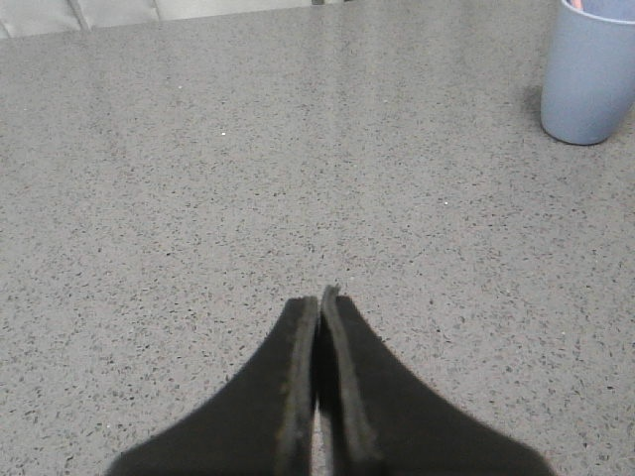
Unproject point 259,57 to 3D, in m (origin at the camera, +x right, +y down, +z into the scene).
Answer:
(-0.065, -0.175, 0.537)

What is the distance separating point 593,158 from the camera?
1.254 feet

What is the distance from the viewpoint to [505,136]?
1.342 ft

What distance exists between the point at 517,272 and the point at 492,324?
0.149 feet

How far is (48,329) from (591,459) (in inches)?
11.57

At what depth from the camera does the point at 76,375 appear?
26.5cm

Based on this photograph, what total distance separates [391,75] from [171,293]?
0.316 metres

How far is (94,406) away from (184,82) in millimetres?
343

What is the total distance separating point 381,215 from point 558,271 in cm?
11.7

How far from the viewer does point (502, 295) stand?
11.50 inches

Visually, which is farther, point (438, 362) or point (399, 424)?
point (438, 362)

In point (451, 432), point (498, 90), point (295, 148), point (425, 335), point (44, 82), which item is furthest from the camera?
point (44, 82)

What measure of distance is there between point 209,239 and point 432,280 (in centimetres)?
15.1

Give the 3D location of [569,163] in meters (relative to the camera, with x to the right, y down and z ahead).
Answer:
(0.194, -0.041, 0.379)

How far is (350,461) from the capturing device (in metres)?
0.068

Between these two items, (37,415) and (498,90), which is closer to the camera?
(37,415)

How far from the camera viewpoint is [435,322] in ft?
0.917

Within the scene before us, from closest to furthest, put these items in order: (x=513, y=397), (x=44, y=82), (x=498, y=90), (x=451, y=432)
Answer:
(x=451, y=432), (x=513, y=397), (x=498, y=90), (x=44, y=82)

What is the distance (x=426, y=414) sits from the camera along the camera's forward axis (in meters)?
0.070

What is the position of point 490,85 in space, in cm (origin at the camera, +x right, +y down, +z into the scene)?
(16.6, -12.5, 47.1)

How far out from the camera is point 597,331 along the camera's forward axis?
27.2 cm

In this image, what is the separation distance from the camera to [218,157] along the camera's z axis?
1.331 feet

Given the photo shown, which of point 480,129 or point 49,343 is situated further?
point 480,129
